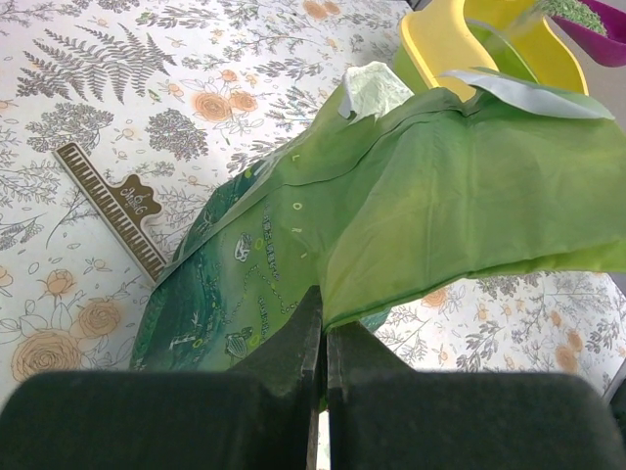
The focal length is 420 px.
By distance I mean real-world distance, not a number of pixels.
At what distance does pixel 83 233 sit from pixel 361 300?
30.7 centimetres

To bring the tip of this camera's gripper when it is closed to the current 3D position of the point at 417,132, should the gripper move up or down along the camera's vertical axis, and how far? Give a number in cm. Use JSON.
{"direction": "up", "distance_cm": 5.2}

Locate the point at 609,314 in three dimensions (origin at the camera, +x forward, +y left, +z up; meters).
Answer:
(0.610, -0.451, -0.121)

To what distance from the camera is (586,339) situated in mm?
557

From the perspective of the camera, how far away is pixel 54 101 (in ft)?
1.254

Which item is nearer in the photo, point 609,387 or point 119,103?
point 119,103

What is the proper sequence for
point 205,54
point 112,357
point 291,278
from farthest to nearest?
point 205,54, point 112,357, point 291,278

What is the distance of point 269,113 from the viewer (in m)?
0.492

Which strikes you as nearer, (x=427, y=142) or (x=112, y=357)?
(x=427, y=142)

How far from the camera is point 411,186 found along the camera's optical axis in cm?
11.7

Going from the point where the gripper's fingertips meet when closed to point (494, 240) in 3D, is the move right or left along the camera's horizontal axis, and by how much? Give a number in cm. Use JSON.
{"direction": "right", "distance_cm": 4.0}

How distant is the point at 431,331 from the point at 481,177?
362mm

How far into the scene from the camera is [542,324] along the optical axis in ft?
1.741

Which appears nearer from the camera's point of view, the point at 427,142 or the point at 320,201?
the point at 427,142

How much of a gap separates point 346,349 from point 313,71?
53.6 cm

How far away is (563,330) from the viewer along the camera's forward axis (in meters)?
0.543

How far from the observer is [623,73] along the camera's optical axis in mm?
627

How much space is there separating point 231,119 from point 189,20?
150mm

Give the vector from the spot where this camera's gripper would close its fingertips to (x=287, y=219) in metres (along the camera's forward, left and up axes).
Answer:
(0.019, 0.015, 0.026)

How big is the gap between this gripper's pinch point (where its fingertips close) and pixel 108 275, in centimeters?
24.7

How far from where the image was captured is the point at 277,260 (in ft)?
0.555

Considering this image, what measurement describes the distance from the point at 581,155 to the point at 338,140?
3.36 inches

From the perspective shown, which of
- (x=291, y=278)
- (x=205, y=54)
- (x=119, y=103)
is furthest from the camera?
(x=205, y=54)

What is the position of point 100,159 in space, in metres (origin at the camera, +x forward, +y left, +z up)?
(0.376, 0.186, 0.066)

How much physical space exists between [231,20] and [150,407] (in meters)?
0.593

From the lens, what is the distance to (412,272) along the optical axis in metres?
0.101

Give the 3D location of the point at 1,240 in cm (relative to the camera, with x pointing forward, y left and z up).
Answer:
(31.3, 22.6, -0.4)
